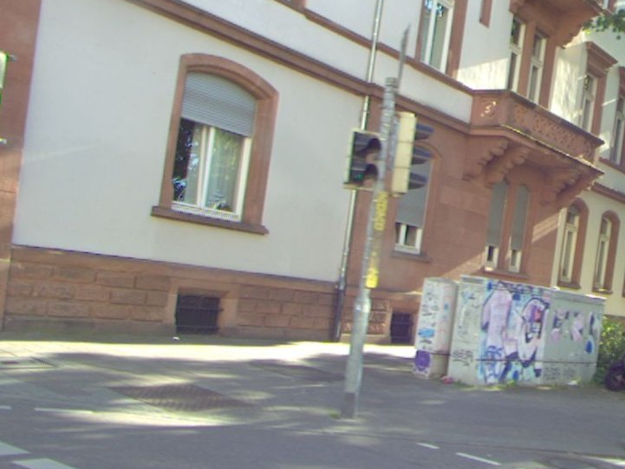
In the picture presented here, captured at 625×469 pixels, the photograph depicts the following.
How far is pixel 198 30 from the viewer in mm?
14005

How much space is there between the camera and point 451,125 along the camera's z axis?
731 inches

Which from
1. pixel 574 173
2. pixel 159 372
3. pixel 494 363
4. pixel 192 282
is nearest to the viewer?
pixel 159 372

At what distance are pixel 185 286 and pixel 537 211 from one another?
11.1 metres

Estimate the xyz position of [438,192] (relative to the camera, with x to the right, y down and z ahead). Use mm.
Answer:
(2774, -899, 18730)

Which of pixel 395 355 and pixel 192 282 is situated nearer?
pixel 192 282

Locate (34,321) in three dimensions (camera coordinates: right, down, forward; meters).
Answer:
(-3.60, 1.14, 12.40)

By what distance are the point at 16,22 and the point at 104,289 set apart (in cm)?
363

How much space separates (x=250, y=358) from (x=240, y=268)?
2494 mm

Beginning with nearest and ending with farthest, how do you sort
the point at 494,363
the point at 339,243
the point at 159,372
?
the point at 159,372 < the point at 494,363 < the point at 339,243

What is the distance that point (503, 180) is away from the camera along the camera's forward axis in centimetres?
2026

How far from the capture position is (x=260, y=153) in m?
15.2

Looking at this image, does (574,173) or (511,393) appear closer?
(511,393)

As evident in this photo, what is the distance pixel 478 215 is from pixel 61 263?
33.6 feet

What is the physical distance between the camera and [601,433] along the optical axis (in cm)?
1021

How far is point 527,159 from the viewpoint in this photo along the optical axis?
20.2 m

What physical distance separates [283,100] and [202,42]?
6.15ft

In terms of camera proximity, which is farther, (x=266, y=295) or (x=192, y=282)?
(x=266, y=295)

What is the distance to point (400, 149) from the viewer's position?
9.32m

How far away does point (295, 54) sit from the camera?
15264 mm

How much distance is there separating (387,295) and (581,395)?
17.2 feet

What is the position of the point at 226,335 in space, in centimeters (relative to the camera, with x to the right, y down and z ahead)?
(-135, 163, 1475)

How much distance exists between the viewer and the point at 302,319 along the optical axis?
16049 mm
